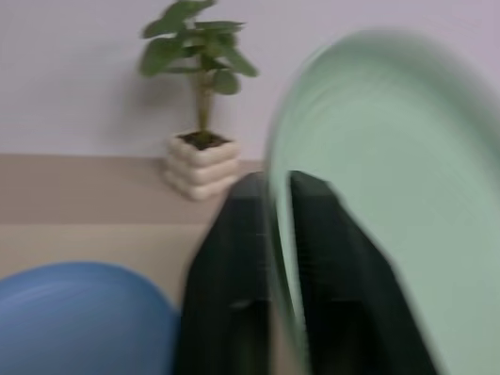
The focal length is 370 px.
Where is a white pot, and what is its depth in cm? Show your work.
Location: (198, 173)
Opposite edges: (165, 166), (237, 173)
Size in pixels = sqrt((237 - 165)**2 + (173 - 166)**2) = 72 px
True size ~ 10.9 cm
Depth = focal length * true size / size in pixels = 370 * 10.9 / 72 = 56.0 cm
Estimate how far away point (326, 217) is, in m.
0.075
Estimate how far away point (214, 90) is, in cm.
55.4
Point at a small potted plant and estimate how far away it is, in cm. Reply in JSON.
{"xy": [189, 47], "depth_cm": 50.0}
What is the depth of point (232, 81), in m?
0.529
